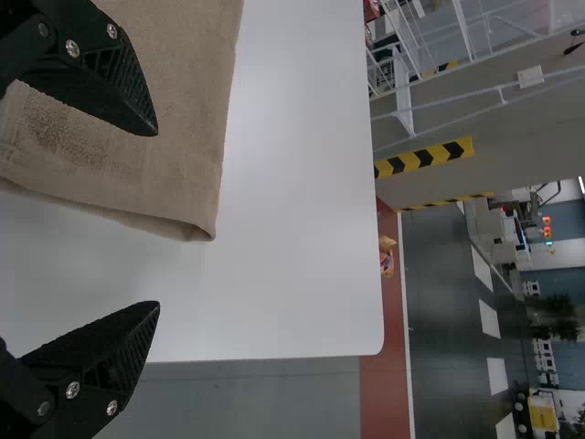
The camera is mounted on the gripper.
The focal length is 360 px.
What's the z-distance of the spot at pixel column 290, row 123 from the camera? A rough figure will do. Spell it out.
Nineteen inches

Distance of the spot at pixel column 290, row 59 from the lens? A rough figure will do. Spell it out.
Twenty inches

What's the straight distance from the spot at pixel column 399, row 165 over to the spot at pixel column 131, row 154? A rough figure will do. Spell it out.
Ninety-four inches

